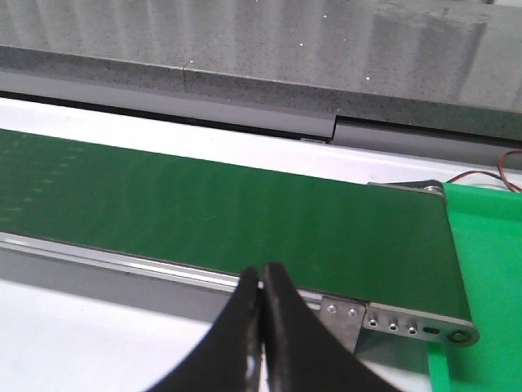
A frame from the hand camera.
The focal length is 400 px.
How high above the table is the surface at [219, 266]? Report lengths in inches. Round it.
3

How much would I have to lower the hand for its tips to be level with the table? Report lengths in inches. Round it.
9

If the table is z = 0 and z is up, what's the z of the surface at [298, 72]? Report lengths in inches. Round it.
4

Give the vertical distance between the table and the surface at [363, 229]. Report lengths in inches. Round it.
3

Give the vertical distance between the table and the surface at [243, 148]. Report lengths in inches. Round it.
0

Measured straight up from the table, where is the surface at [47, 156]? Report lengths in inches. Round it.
3

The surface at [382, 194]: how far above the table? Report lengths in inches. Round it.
3

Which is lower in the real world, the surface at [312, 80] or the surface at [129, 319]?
surface at [129, 319]

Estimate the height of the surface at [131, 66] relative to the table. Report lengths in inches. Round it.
4

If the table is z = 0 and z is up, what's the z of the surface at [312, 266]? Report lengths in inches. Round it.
3

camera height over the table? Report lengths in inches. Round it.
13

